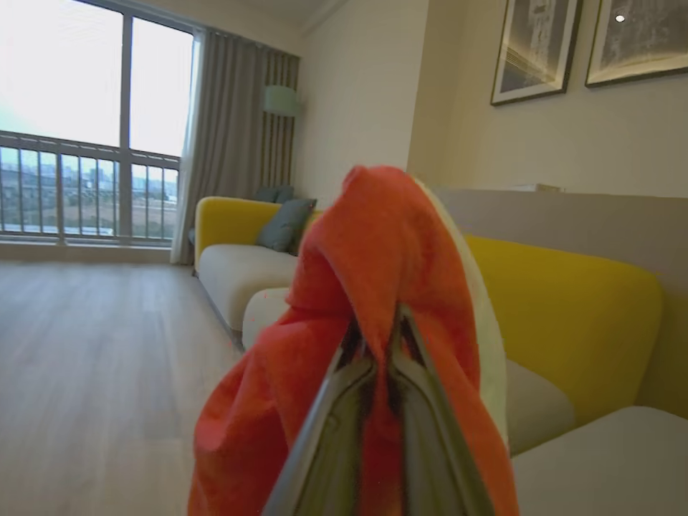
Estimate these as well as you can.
- camera range to the spot at pixel (24,41): 9 ft.
- nearest pick (the grey seat at (638,459), the spot at pixel (92,21)): The grey seat at (638,459).
- how much farther the spot at pixel (11,264) is than the spot at pixel (173,372): 4 ft.
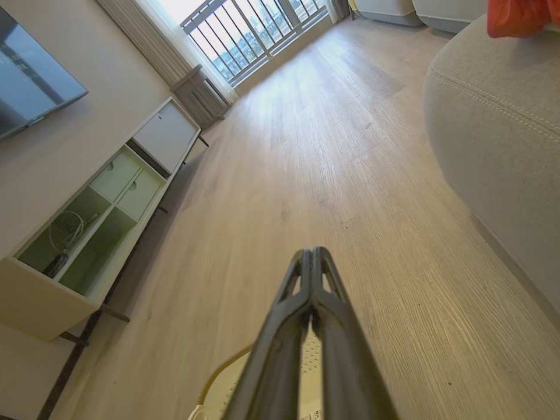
- camera range to the low white cabinet at (101,205): 5 ft.
- nearest pick (the spot at pixel (77,266), the spot at pixel (363,33)): The spot at pixel (77,266).
- how much farther the spot at pixel (368,273) is than the spot at pixel (486,398): 1 ft.
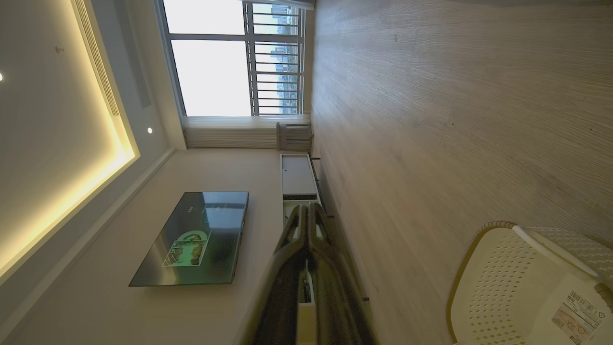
- camera range to the wall television at (196,237): 7 ft.
- nearest pick (the basket at (503,283), the low cabinet at (297,178)): The basket.
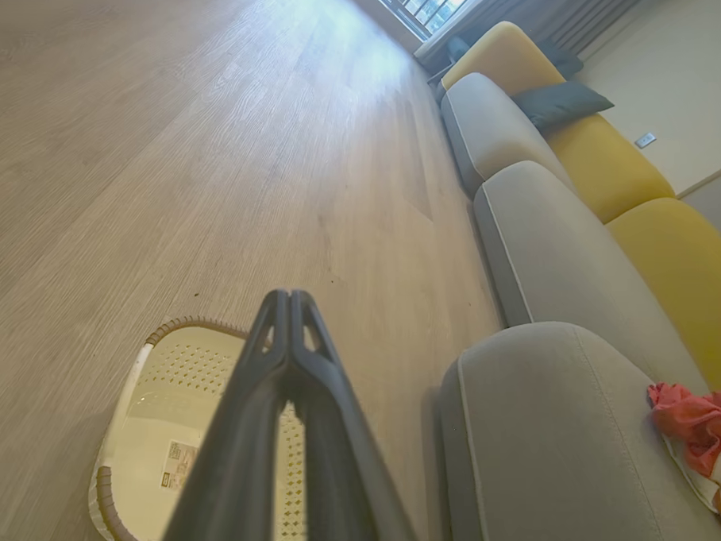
- camera range to the seat at (548,449): 2 ft.
- nearest pick (the basket at (151,409), the spot at pixel (488,446)): The basket at (151,409).
